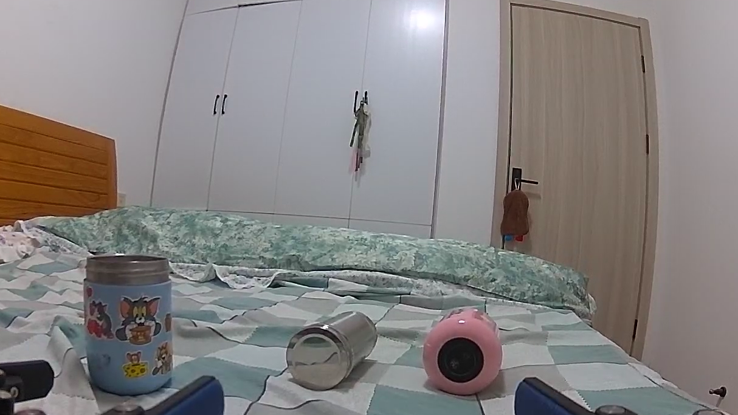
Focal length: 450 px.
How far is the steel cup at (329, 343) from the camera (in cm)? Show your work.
Actual span ≈ 6.1 cm
Endpoints: (322, 321), (342, 381)
Span in pixels = sqrt((342 - 322)^2 + (381 - 321)^2) = 63 px
Depth = focal length * actual span / span in pixels = 450 * 6.1 / 63 = 43.6 cm
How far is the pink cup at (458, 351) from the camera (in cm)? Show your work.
Actual span ≈ 7.9 cm
Endpoints: (423, 351), (501, 351)
Span in pixels = 501 - 423 = 78 px
Depth = focal length * actual span / span in pixels = 450 * 7.9 / 78 = 45.6 cm
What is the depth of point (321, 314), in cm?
84.8
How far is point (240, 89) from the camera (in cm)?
245.8
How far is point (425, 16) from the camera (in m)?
2.27
